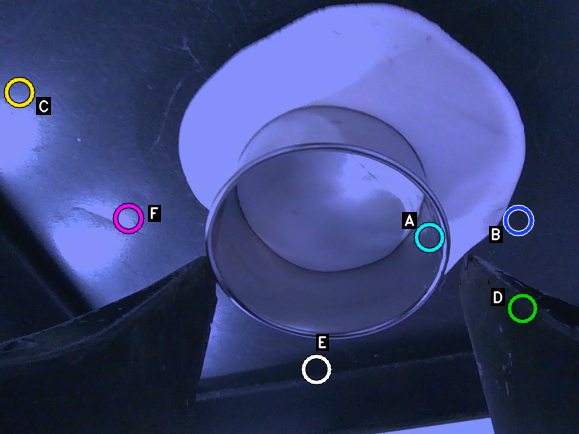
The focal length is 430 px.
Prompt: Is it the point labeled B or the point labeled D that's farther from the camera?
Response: point labeled B

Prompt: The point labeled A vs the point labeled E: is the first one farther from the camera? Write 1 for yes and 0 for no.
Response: 0

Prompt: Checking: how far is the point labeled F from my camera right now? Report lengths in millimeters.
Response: 169

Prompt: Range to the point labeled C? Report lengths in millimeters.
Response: 146

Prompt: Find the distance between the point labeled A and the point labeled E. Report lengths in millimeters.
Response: 107

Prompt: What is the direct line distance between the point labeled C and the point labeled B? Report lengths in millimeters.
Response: 176

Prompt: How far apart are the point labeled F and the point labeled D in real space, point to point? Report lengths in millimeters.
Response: 138

